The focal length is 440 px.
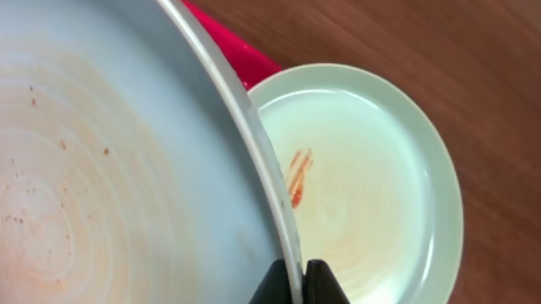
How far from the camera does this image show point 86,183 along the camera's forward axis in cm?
11.9

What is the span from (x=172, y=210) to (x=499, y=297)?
12.85 inches

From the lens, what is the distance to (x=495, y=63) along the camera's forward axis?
414 millimetres

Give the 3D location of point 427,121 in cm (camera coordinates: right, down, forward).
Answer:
(10.8, -2.1, 29.3)

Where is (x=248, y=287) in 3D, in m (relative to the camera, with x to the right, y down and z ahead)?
(-0.005, 0.031, 0.105)

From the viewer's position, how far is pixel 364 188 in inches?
11.40

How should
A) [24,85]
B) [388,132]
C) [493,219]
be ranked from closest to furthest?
[24,85]
[388,132]
[493,219]

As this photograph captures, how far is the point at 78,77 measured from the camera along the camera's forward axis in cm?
11.2

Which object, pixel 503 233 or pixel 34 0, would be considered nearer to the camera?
pixel 34 0

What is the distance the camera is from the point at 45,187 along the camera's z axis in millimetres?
124

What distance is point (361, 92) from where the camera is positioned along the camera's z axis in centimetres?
28.0

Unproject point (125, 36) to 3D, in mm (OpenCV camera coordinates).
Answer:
(-34, -27, 102)

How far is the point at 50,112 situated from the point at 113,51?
28 mm

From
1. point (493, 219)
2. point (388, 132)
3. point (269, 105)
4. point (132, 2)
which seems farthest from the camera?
point (493, 219)

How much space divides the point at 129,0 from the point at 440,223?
0.261 m

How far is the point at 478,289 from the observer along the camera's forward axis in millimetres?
335

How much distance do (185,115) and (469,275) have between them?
30.7 cm

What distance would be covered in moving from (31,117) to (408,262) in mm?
246

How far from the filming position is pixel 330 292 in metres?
0.076

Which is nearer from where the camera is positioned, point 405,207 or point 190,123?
point 190,123

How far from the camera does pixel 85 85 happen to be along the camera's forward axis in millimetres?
112

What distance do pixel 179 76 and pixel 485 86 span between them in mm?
376

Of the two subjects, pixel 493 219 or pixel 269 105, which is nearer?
pixel 269 105
